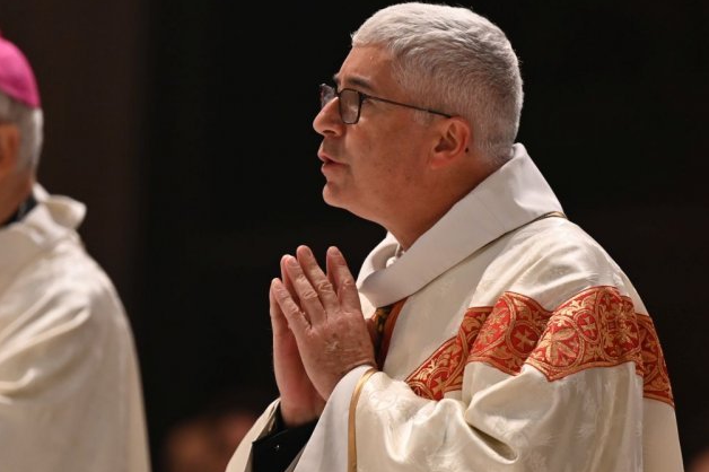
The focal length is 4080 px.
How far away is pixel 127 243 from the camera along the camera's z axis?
24568mm

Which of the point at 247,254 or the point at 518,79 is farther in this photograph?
the point at 247,254

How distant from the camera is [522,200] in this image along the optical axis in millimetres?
7757

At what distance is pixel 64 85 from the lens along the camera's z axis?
2475 centimetres

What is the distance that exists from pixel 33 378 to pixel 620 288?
255 centimetres

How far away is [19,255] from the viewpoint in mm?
10167

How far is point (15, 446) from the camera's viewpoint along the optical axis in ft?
31.4

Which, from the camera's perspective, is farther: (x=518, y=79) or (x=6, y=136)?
(x=6, y=136)

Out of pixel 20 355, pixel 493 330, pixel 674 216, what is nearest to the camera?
pixel 493 330

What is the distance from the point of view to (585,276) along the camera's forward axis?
7.40 m

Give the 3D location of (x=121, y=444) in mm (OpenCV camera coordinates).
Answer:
(-568, 507, 9936)

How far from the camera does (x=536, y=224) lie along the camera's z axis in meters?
7.71

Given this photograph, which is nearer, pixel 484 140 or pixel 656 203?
pixel 484 140

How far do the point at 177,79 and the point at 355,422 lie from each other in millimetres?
17781

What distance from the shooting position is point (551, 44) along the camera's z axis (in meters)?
23.0

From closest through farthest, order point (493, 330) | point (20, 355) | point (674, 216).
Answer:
1. point (493, 330)
2. point (20, 355)
3. point (674, 216)

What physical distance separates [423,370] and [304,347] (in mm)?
228

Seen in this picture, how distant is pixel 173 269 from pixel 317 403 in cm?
1701

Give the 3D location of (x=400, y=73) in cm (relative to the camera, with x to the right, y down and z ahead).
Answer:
(9, -31, 773)

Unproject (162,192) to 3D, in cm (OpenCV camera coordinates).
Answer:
(-117, -26, 2474)

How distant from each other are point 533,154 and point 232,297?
2.66 meters

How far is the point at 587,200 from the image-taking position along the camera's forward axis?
22.6 meters

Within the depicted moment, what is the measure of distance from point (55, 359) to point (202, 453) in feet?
35.5
